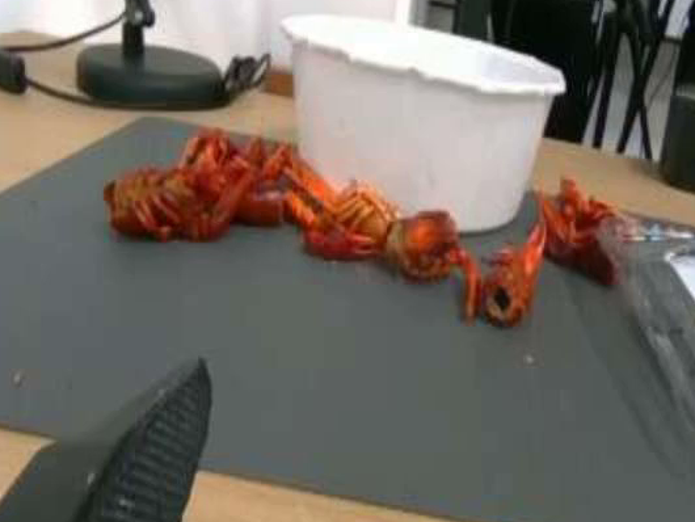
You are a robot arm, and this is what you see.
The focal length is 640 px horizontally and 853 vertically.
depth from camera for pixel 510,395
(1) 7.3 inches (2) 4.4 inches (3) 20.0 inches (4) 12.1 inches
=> (4) 12.1 inches
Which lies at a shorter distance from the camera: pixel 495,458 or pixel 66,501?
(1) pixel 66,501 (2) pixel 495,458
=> (1) pixel 66,501
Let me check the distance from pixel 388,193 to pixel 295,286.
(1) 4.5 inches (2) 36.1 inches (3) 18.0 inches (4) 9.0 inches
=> (1) 4.5 inches
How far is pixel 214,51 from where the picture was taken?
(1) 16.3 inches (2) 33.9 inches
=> (2) 33.9 inches
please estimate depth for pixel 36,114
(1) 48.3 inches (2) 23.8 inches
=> (2) 23.8 inches
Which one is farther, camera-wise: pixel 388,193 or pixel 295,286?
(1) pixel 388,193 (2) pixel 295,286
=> (1) pixel 388,193
